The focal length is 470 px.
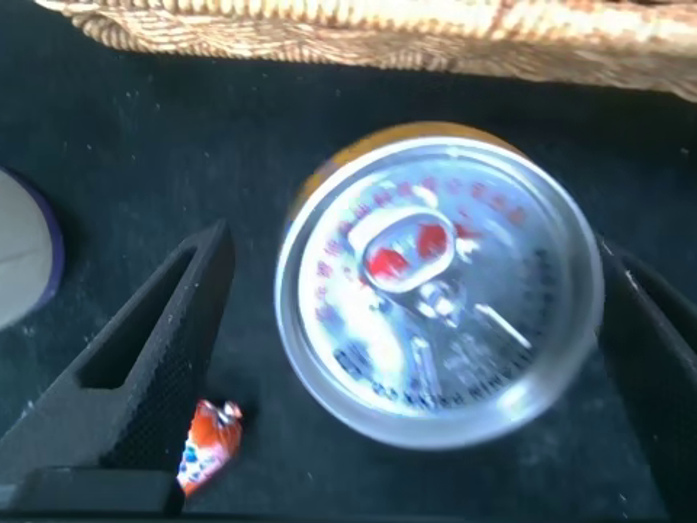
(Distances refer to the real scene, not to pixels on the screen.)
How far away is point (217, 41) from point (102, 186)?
0.068m

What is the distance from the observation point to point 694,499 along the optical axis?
7.6cm

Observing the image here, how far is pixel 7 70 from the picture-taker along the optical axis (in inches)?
6.35

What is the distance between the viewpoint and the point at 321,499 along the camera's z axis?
196mm

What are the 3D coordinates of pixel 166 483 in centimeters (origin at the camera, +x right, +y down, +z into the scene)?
(-2.4, 3.0, 6.4)

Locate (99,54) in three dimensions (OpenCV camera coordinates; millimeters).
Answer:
(-82, -68, 158)

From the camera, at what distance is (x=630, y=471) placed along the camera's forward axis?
18.2 centimetres

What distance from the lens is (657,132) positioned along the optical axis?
6.07 inches

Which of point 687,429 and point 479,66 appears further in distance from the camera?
point 479,66

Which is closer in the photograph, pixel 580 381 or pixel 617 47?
pixel 617 47

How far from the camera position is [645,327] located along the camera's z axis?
91 mm

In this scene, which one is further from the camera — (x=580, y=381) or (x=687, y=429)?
(x=580, y=381)

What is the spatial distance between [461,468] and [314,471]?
0.060 meters

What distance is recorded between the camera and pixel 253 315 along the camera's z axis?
177 mm

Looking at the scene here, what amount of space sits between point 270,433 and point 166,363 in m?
0.114

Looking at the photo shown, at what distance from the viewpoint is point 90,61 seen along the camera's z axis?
0.159 metres

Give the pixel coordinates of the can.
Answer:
[437, 284]
